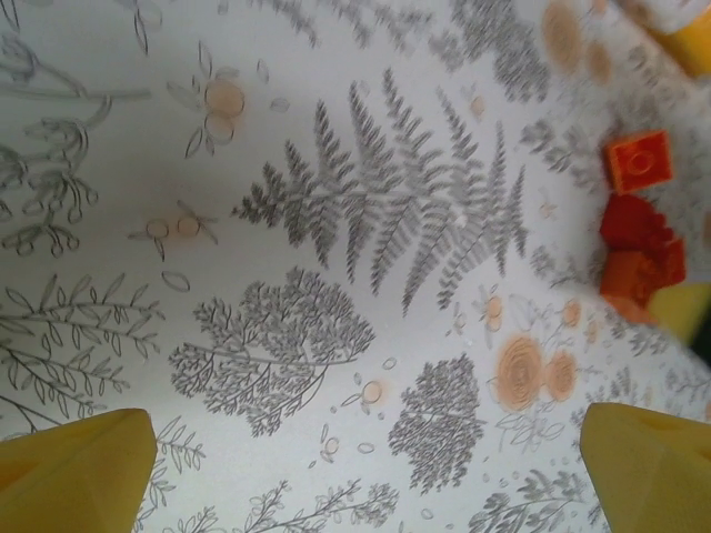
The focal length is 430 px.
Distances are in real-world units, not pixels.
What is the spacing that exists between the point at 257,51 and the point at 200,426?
12.6 cm

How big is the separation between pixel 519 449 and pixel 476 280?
98mm

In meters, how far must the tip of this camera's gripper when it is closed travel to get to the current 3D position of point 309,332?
0.07

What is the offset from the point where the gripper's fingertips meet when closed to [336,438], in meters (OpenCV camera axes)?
(-0.011, 0.031, 0.072)

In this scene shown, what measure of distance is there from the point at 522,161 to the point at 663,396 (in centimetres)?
24.2

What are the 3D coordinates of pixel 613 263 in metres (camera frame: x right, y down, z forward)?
(0.164, -0.002, 0.277)

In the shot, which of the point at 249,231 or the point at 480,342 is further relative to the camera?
the point at 480,342

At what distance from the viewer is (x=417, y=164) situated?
0.617 ft

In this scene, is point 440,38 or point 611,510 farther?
point 440,38

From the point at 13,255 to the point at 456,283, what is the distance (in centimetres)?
16.3

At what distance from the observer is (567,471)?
25.8 centimetres

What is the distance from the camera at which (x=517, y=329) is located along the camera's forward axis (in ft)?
0.75

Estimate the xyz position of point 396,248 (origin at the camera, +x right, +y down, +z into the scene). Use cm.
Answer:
(1.5, -0.8, 18.2)

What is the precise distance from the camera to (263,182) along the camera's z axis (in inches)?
5.86

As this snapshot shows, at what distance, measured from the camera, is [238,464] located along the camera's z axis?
0.474 feet

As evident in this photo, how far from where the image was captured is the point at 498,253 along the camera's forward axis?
8.64 inches

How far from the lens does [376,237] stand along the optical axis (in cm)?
17.6

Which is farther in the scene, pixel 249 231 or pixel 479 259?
pixel 479 259

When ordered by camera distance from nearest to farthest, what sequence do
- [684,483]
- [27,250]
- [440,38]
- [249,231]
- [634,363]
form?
[684,483], [27,250], [249,231], [440,38], [634,363]

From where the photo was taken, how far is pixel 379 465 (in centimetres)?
17.8

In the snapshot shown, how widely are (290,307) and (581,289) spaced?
195 mm

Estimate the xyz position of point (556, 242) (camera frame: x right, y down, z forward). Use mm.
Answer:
(113, -14, 249)

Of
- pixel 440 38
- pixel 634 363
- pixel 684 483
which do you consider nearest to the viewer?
pixel 684 483

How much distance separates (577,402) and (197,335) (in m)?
0.23

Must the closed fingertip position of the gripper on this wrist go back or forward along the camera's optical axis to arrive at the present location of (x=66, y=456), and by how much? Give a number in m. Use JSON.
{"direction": "back", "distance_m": 0.024}

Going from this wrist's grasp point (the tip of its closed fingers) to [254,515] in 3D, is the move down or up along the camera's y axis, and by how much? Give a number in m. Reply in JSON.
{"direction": "down", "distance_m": 0.051}

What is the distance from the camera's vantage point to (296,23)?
0.507 feet
